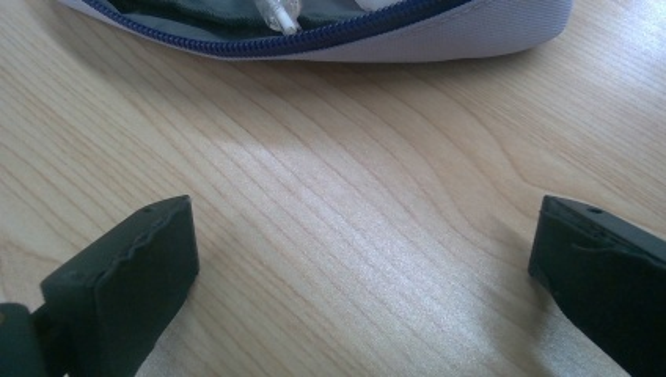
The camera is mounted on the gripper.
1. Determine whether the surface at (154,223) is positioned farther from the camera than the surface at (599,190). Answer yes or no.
no
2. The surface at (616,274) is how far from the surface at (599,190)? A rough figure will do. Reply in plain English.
The surface at (616,274) lies at a distance from the surface at (599,190) of about 6 cm.
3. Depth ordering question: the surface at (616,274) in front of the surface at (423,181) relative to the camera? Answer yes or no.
yes
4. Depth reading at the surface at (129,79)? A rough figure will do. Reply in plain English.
From the viewpoint of this photo, the surface at (129,79) is 13 cm away.
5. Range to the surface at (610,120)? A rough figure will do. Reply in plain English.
Seen from the camera, the surface at (610,120) lies at a depth of 12 cm.
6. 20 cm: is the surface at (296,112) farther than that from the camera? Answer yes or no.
no
